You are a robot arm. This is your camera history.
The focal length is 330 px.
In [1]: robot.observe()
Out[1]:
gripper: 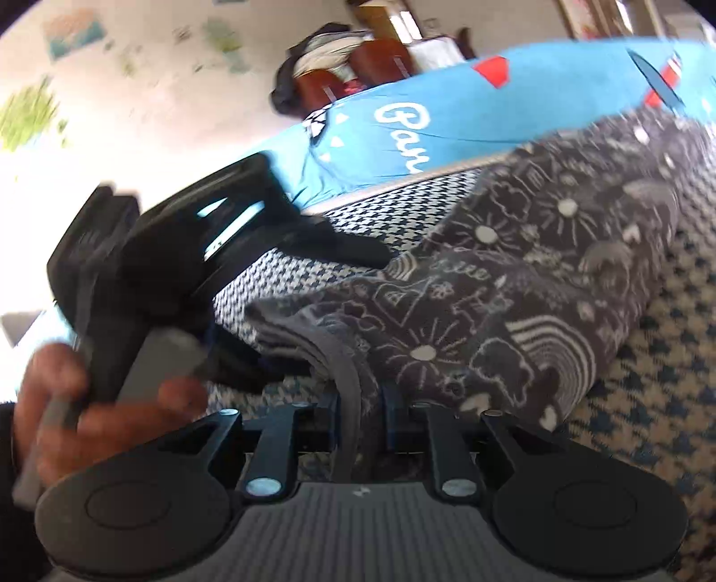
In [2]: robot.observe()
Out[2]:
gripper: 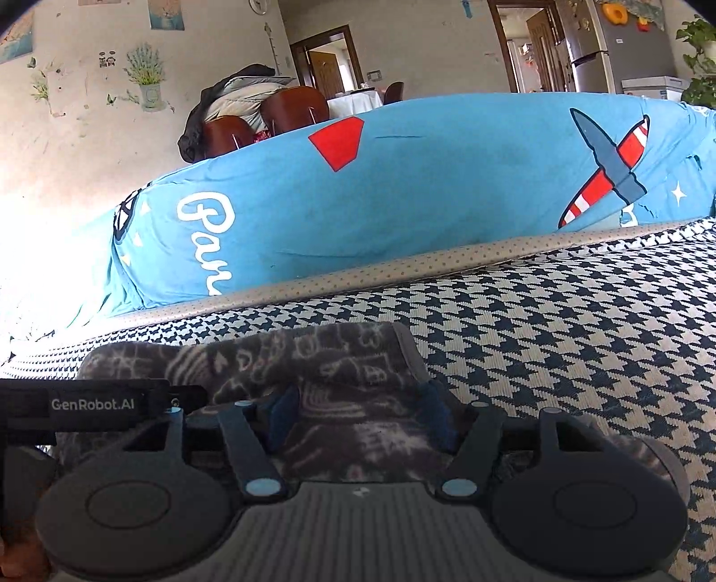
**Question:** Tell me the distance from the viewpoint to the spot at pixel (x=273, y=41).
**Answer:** 224 centimetres

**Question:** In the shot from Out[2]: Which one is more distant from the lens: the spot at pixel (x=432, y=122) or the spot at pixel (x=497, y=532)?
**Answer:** the spot at pixel (x=432, y=122)

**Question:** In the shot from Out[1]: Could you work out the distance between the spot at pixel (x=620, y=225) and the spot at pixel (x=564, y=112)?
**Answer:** 35 centimetres

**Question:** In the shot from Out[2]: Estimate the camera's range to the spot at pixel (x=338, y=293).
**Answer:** 33 centimetres

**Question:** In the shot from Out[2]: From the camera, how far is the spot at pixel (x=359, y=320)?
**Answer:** 27 centimetres

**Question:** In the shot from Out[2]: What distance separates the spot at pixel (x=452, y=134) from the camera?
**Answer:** 30 centimetres

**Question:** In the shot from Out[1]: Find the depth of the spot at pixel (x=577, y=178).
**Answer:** 23 centimetres

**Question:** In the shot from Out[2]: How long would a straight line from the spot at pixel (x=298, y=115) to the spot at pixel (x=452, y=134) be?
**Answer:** 140 centimetres

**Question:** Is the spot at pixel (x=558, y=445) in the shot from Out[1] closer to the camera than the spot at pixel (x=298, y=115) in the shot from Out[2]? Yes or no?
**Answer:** yes

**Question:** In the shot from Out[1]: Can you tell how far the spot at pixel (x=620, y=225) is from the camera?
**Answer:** 18 centimetres

